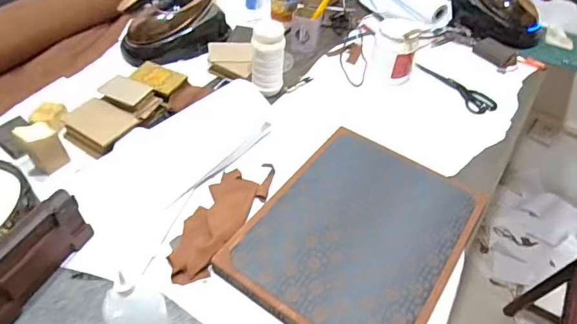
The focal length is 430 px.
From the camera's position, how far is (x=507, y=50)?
1313 millimetres

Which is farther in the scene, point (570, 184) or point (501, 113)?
point (570, 184)

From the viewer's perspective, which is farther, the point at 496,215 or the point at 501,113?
the point at 496,215

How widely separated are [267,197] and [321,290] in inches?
9.22

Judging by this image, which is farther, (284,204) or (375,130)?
(375,130)

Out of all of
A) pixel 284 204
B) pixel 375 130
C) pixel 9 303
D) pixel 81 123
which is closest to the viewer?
pixel 9 303

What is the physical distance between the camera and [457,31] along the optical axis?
1.39 meters

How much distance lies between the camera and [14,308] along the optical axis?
66.1 cm

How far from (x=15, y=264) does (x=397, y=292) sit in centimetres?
60.7

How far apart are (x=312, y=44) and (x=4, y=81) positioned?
2.673 feet

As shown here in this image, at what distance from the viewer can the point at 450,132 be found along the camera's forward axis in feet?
3.54

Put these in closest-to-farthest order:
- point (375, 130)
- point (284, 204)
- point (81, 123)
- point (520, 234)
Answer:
1. point (284, 204)
2. point (81, 123)
3. point (375, 130)
4. point (520, 234)

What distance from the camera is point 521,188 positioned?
190.5 cm

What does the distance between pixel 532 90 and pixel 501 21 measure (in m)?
0.34

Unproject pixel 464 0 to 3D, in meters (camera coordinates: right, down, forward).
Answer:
(0.600, -0.549, 1.454)

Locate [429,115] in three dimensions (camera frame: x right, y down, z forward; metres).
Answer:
(0.369, -0.121, 1.117)

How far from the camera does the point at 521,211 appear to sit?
5.967 ft

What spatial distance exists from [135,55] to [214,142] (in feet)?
1.30

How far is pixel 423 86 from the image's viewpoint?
1.19 metres

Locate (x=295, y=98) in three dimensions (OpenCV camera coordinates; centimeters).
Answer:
(1.9, -16.6, 111.5)

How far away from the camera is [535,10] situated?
4.433 ft

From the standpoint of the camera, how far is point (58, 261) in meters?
0.72

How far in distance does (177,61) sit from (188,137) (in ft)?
1.12
